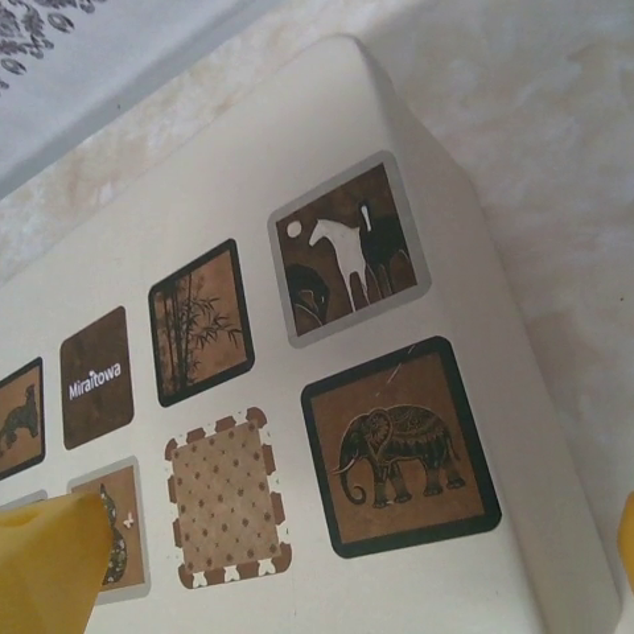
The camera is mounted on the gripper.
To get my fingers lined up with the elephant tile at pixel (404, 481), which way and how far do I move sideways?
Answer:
0.8cm right.
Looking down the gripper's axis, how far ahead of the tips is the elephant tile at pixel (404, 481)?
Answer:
1.4cm.
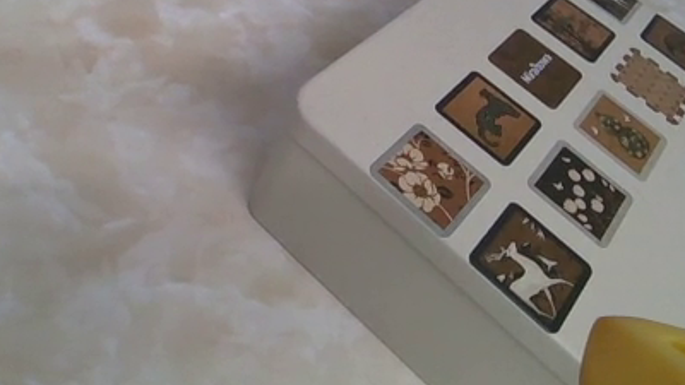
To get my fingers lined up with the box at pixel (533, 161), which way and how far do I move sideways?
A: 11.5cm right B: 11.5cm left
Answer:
A
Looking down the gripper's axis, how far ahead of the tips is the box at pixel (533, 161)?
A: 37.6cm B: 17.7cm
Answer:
B
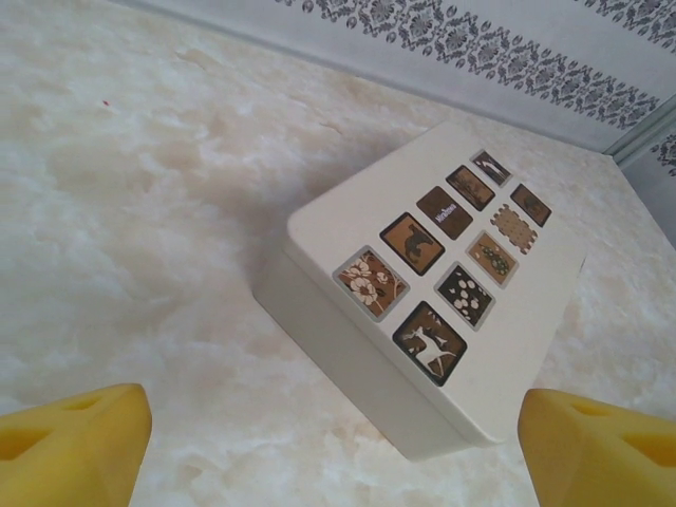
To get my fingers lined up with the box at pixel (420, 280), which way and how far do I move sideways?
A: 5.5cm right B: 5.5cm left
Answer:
A
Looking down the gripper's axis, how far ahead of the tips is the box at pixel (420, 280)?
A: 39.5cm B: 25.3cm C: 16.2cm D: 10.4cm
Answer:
C
